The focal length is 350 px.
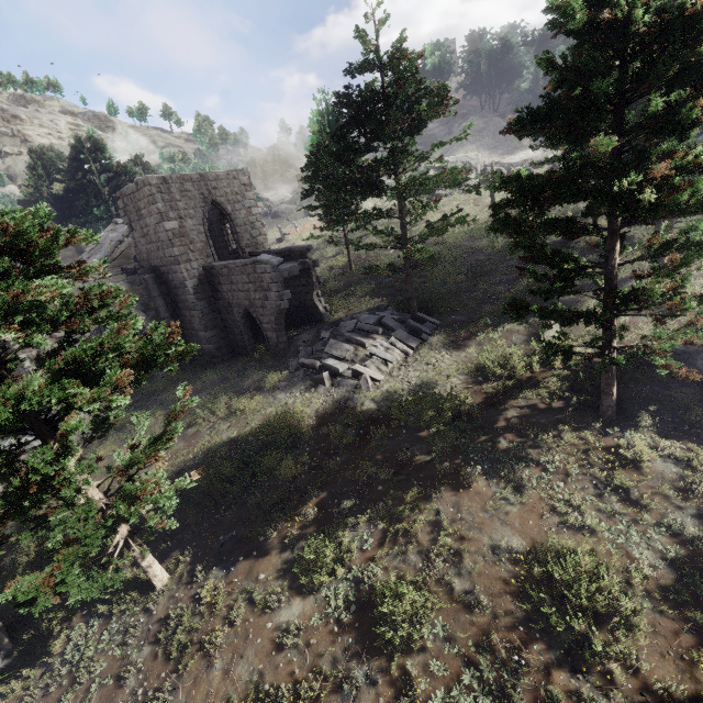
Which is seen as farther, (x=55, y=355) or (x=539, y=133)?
(x=539, y=133)

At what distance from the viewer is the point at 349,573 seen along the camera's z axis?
24.6 feet

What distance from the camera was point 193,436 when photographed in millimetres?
14570

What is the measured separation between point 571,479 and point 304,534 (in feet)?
20.7

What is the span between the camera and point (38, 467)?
4.69m

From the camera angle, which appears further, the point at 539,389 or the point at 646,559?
the point at 539,389

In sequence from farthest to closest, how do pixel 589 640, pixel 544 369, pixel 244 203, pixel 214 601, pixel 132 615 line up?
pixel 244 203 > pixel 544 369 > pixel 132 615 > pixel 214 601 > pixel 589 640

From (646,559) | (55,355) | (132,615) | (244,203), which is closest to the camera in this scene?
(646,559)

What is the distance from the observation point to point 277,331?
1714cm

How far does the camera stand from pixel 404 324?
16.0 m

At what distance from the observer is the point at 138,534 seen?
34.1 ft

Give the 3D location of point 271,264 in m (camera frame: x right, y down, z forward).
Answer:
(-3.48, -3.82, 15.36)

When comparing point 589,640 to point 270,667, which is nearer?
point 589,640

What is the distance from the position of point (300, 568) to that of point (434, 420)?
542cm

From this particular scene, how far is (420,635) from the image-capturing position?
5.95 m

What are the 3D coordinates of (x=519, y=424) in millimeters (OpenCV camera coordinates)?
(4535, 1977, 9516)

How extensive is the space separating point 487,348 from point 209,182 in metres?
16.6

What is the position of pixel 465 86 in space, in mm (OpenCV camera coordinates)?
(21812, -50894, 67438)

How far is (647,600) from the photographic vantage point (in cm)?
593

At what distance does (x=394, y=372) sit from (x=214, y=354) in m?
11.5

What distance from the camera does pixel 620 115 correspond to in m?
6.83

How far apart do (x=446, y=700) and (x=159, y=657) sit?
5.86 meters

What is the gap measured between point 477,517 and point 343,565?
10.2 ft
